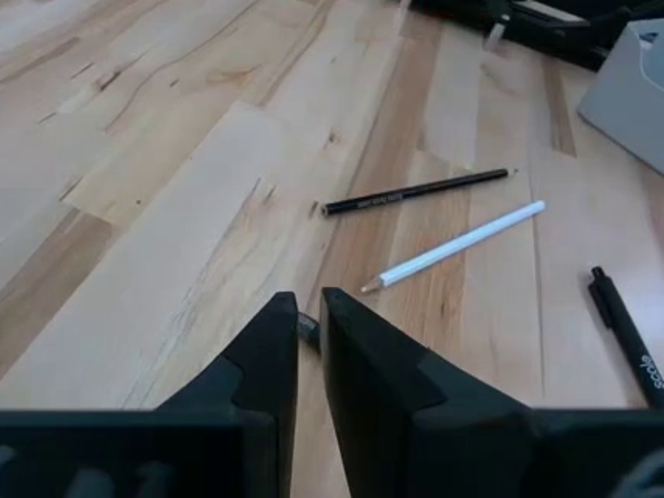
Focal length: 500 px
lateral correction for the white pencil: 10.0cm right
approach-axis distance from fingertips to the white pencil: 17.5cm
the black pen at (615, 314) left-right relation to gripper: right
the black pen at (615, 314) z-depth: 28.3cm
